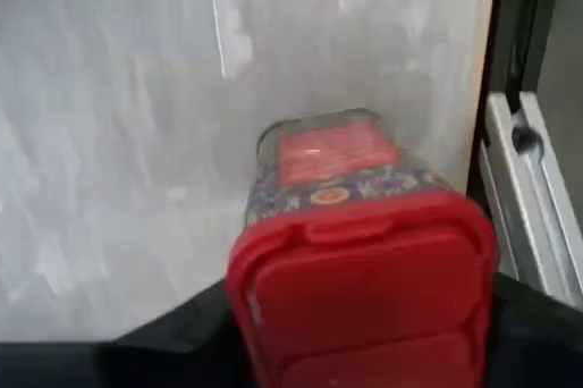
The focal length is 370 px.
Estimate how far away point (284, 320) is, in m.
0.07
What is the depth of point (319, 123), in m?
0.14
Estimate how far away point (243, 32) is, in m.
0.12
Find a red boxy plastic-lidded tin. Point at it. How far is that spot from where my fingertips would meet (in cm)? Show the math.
Where the fingertips would meet: pixel (365, 272), depth ≈ 11.0 cm
Red boxy plastic-lidded tin: pixel (363, 254), depth ≈ 6.3 cm
Forward = object depth - fingertip depth = 6.3 - 11.0 = -4.7 cm
Right of the fingertips ≈ -0.5 cm
Down from the fingertips ≈ -1.1 cm
Total distance = √(forward² + right² + down²) = √((-4.7)² + (-0.5)² + (-1.1)²) = 4.9 cm
